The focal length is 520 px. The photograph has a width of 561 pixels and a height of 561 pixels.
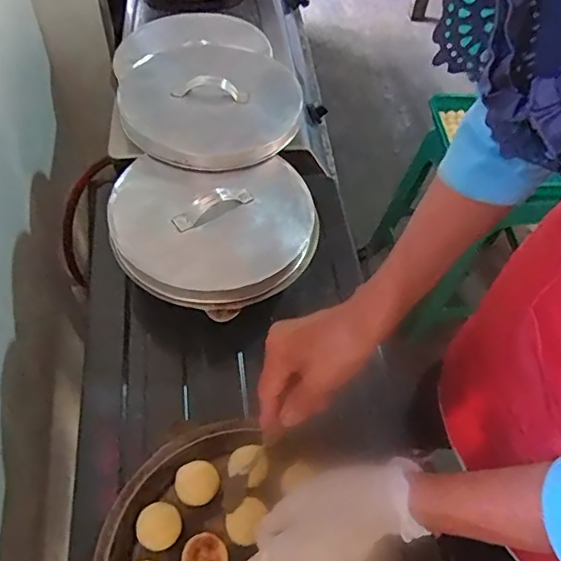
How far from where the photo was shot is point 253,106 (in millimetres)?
740

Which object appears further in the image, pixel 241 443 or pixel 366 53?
pixel 366 53

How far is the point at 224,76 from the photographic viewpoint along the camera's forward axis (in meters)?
0.750

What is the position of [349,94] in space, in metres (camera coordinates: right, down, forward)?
(0.245, -0.663, 1.856)

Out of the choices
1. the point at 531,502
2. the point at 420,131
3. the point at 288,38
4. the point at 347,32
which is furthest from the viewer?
the point at 347,32

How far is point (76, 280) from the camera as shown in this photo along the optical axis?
1.144 m

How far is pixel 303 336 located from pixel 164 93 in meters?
0.484

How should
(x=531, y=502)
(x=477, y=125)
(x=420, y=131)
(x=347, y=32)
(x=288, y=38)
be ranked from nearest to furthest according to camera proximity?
1. (x=531, y=502)
2. (x=477, y=125)
3. (x=288, y=38)
4. (x=420, y=131)
5. (x=347, y=32)

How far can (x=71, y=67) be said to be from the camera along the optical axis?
4.220 feet

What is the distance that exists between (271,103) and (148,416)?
1.509ft

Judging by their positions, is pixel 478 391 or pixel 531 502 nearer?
pixel 531 502

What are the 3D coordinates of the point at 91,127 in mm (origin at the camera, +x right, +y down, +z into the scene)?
(-492, -397, 1344)

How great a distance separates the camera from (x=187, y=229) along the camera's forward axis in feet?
2.082

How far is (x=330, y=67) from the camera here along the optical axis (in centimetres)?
191.4

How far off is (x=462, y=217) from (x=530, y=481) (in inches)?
7.69

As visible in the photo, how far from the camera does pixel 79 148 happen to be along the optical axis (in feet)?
4.349

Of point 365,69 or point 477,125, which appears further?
point 365,69

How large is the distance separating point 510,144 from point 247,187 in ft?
1.300

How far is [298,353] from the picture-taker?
15.74 inches

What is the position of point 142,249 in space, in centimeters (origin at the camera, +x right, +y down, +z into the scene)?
(-16.4, -3.7, 61.0)

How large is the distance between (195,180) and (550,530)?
0.541 m

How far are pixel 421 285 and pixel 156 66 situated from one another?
0.566m

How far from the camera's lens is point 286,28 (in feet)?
3.892
